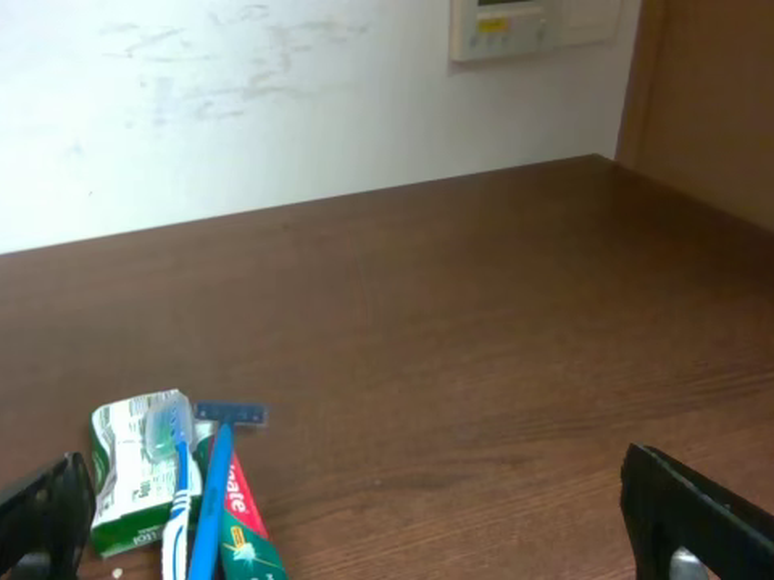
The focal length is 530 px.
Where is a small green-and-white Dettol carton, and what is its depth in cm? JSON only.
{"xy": [133, 480], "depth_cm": 26.7}
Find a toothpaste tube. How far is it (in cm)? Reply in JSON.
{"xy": [244, 529], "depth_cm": 25.3}
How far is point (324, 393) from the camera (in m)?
0.355
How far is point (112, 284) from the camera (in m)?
0.499
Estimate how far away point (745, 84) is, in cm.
53.8
